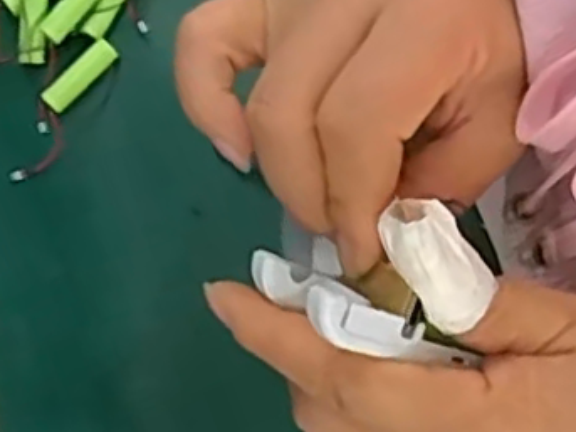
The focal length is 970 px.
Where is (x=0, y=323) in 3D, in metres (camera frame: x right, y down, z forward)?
(-0.160, 0.060, 0.548)

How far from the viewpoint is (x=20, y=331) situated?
1.794 ft

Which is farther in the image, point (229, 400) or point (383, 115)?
point (229, 400)

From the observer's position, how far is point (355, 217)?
0.787 ft

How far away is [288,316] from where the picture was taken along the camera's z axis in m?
0.249

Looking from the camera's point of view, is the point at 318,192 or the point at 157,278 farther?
the point at 157,278

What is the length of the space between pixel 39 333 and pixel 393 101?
36.8 cm

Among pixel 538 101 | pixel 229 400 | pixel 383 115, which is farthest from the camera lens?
pixel 229 400

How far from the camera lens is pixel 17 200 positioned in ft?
1.838

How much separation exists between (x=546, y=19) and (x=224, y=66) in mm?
86

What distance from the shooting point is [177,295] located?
551mm

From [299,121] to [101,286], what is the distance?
0.337 metres

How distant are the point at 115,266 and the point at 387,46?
1.142ft

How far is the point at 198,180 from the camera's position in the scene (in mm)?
557

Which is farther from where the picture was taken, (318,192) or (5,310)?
(5,310)

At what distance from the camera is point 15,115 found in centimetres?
56.5

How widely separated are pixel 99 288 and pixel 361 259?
1.081 feet

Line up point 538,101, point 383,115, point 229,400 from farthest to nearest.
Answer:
point 229,400, point 538,101, point 383,115

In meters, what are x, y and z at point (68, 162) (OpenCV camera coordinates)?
(-0.125, -0.030, 0.558)

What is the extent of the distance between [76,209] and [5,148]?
0.182 feet

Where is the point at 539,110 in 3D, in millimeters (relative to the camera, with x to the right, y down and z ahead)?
(68, -28, 256)

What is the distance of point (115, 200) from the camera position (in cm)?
55.3

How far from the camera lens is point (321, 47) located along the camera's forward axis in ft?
0.788
